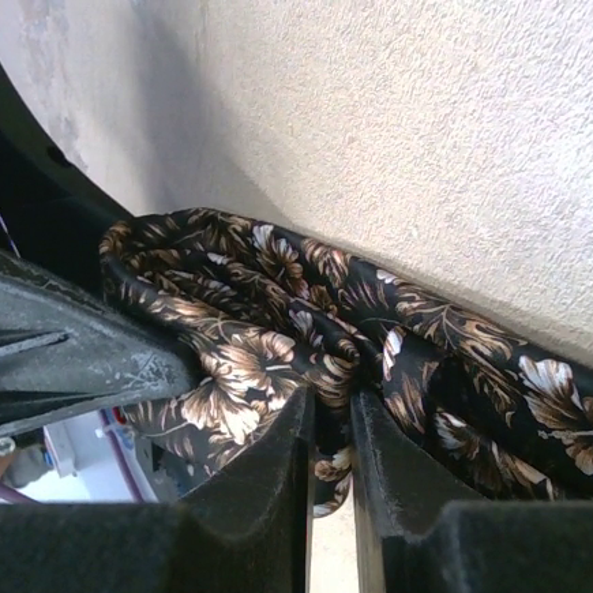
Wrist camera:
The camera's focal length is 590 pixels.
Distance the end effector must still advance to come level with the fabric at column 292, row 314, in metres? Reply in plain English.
Looking down the gripper's axis, the fingertips are behind the fabric at column 292, row 314 by 0.017 metres.
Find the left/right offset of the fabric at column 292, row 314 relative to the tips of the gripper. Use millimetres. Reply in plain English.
The horizontal offset in the image from the tool tip to the fabric at column 292, row 314 is 11 millimetres to the left.
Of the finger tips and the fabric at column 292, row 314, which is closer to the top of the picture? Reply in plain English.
The fabric at column 292, row 314 is nearer the top of the picture than the finger tips.
